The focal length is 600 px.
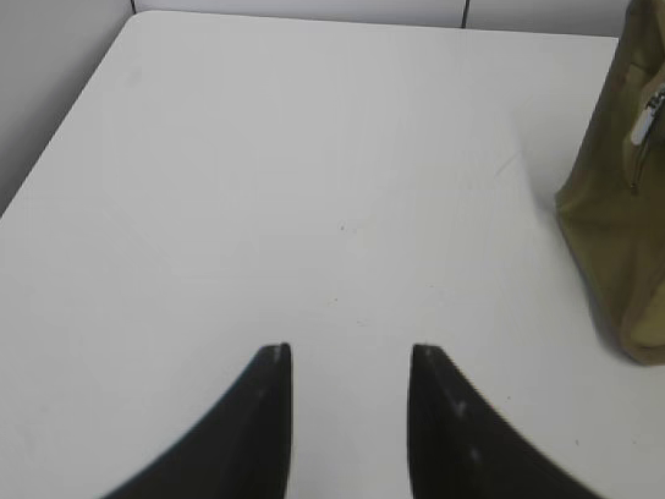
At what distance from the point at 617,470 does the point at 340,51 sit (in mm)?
458

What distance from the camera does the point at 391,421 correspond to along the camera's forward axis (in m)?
0.361

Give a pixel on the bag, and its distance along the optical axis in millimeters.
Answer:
(660, 223), 357 millimeters

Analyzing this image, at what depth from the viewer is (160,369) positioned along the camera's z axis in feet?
1.244

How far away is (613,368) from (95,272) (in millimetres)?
352

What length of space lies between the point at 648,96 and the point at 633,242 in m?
0.094

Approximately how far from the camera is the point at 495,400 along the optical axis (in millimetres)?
370

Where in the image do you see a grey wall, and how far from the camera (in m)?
(21, 100), 0.527 m

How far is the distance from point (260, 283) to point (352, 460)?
0.454 ft

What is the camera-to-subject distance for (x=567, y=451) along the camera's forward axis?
1.153 feet

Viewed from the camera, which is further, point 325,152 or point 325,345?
point 325,152

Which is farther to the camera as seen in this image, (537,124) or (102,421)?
(537,124)

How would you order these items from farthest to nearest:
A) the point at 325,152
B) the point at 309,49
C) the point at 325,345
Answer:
the point at 309,49, the point at 325,152, the point at 325,345

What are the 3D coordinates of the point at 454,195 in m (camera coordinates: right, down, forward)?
(0.099, -0.044, 0.486)

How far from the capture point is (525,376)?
38.1 cm

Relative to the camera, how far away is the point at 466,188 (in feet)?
1.609

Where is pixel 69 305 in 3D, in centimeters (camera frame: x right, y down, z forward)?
(-17.7, 3.7, 40.9)

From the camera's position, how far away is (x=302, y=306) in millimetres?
412

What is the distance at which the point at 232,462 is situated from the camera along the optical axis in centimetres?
7.8
